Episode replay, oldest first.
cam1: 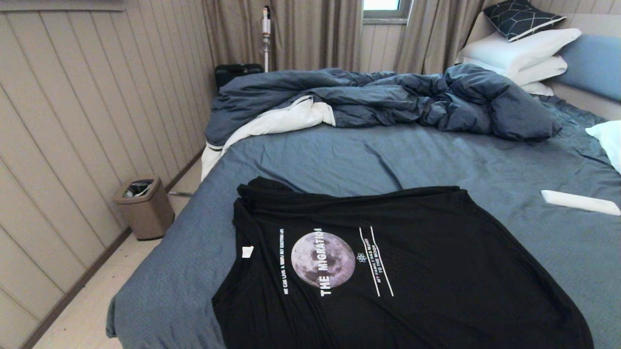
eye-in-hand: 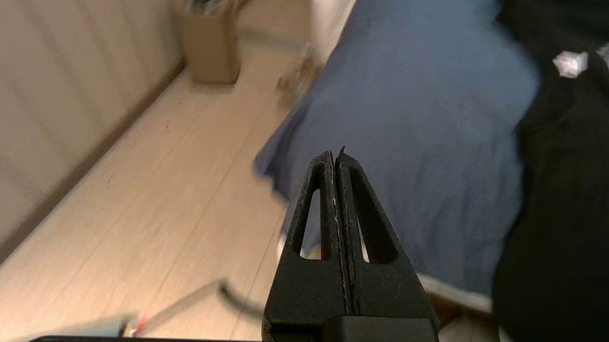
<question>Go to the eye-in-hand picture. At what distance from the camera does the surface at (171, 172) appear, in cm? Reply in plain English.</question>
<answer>It's 107.5cm away.</answer>
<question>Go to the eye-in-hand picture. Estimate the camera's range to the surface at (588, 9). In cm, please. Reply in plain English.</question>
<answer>Close to 28.6cm.</answer>
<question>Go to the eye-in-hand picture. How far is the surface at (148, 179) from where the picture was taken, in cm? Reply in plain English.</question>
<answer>It's roughly 107.4cm from the lens.</answer>
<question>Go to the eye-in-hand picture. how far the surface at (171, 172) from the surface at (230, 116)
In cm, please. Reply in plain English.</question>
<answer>roughly 28.8cm</answer>
